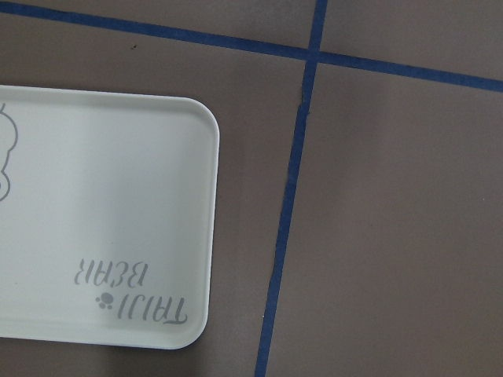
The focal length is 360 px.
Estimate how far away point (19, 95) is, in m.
0.32
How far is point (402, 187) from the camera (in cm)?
33.4
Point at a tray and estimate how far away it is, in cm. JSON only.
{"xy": [108, 173], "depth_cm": 32.9}
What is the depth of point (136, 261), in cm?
33.3
